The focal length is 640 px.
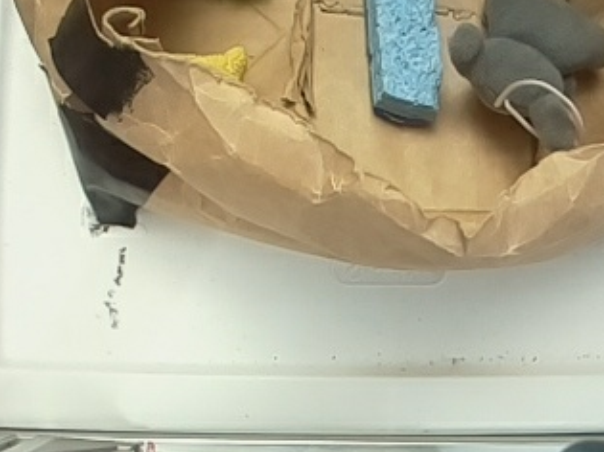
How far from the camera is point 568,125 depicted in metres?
0.230

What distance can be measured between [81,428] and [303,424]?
0.098m

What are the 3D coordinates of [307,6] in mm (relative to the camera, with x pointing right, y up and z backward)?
(3, 97, -285)

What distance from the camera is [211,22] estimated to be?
0.289 m

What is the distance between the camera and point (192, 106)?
0.162 meters

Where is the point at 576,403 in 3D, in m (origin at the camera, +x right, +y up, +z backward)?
(0.119, -0.076, -0.269)

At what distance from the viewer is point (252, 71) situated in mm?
285

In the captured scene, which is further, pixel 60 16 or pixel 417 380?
pixel 417 380

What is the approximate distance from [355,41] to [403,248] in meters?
0.154

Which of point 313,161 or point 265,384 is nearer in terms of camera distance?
point 313,161

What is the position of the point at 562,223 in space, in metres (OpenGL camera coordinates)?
(0.066, 0.001, -0.161)

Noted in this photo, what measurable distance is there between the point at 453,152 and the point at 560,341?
9.5cm

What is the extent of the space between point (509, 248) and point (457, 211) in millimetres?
119

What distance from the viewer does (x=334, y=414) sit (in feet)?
0.881

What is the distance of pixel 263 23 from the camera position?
0.289 meters

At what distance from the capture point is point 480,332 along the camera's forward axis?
0.274m

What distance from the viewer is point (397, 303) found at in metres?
0.276

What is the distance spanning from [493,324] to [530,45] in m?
0.116

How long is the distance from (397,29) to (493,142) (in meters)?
0.064

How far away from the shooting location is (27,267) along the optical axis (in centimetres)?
27.8

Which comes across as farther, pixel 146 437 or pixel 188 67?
pixel 146 437
